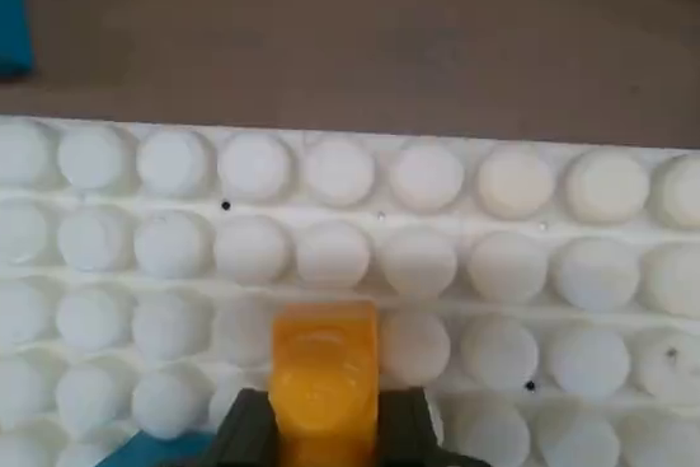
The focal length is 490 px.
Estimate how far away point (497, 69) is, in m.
0.205
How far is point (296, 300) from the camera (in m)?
0.190
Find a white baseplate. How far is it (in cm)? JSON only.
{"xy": [587, 279], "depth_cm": 17.1}
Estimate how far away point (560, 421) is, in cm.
17.7
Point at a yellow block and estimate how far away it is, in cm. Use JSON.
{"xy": [324, 424], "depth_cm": 11.9}
